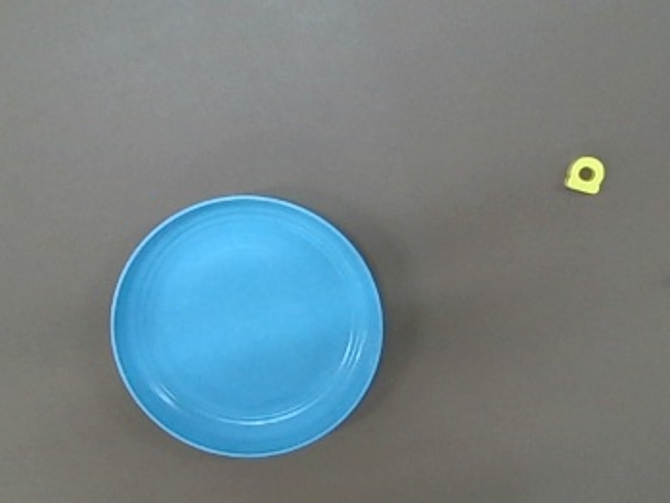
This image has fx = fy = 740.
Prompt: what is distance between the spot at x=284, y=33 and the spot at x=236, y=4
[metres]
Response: 0.039 m

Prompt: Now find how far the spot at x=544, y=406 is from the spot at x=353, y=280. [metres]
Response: 0.183 m

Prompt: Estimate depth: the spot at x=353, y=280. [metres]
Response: 0.545 m

